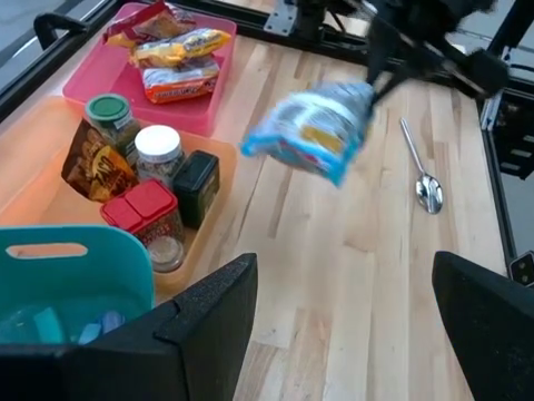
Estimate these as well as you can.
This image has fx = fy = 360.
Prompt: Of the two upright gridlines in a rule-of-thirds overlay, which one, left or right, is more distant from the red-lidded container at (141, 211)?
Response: right

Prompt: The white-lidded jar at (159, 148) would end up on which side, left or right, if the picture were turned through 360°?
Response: left

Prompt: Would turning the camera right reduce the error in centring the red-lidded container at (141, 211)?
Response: no

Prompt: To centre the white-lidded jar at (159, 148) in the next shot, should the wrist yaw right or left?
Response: left

